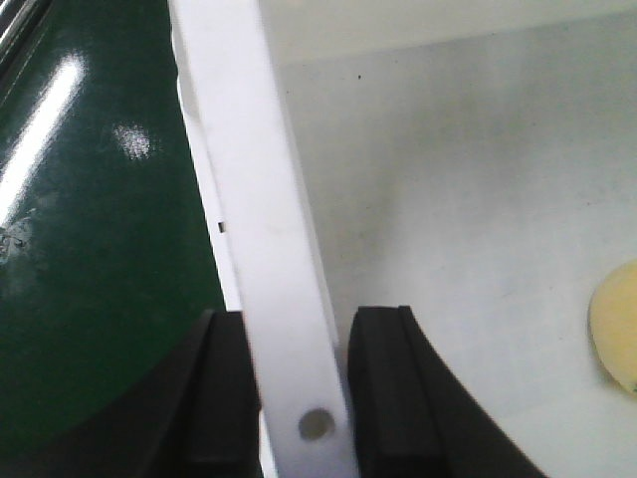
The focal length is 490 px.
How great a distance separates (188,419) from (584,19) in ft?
1.252

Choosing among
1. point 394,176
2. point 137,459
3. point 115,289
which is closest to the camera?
point 137,459

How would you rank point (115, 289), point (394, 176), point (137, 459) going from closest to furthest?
point (137, 459) < point (394, 176) < point (115, 289)

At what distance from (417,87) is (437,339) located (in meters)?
0.165

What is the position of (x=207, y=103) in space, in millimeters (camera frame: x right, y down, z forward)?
(-18, -21, 87)

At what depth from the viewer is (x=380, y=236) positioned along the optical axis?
322mm

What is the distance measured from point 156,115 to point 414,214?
0.695 feet

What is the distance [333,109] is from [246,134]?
0.767ft

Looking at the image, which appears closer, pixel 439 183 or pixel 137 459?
pixel 137 459

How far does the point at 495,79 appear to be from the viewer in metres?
0.335

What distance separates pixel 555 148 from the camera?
346 millimetres

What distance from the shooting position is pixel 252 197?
88 millimetres

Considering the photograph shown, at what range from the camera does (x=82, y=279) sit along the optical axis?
35.0 cm

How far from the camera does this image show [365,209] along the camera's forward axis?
1.051ft

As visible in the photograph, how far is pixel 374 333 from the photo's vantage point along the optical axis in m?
0.094

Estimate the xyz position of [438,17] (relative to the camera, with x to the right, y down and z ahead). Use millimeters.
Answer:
(81, -127, 311)

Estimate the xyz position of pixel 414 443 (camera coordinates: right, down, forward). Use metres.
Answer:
(0.015, 0.031, 0.069)

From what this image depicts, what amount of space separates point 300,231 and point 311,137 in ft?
0.744

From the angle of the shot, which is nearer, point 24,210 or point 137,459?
point 137,459

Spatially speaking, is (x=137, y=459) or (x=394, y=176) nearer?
(x=137, y=459)

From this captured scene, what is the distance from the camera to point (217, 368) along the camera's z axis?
0.293ft

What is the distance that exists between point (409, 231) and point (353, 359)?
0.781ft

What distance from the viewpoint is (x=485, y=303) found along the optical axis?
32.7cm
